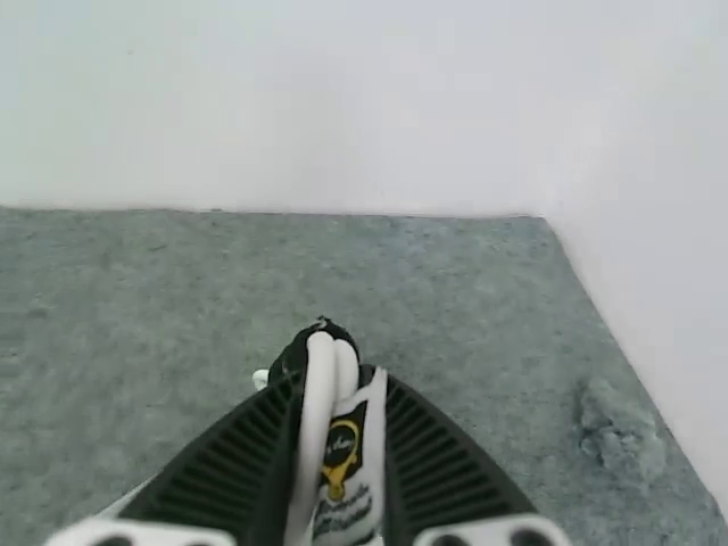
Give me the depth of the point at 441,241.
51.5 centimetres
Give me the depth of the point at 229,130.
39.1 centimetres
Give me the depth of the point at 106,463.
30.8 centimetres
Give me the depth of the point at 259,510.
8.4 centimetres
